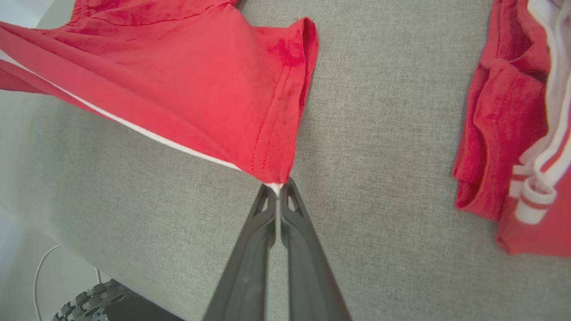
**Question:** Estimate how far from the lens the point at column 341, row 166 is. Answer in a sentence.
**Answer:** Along the camera's viewing axis, the point at column 341, row 166 is 15.1 centimetres out.

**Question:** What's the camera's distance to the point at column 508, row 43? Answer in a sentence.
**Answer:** The point at column 508, row 43 lies at roughly 12.7 centimetres from the camera.

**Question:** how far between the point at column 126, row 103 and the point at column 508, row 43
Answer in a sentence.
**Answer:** distance from the point at column 126, row 103 to the point at column 508, row 43 is roughly 27.0 centimetres

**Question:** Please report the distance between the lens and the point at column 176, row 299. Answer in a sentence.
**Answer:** The depth of the point at column 176, row 299 is 17.9 centimetres.

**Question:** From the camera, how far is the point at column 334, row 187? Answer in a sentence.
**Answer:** The point at column 334, row 187 has a depth from the camera of 15.0 centimetres.

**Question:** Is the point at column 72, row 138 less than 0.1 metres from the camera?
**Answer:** no

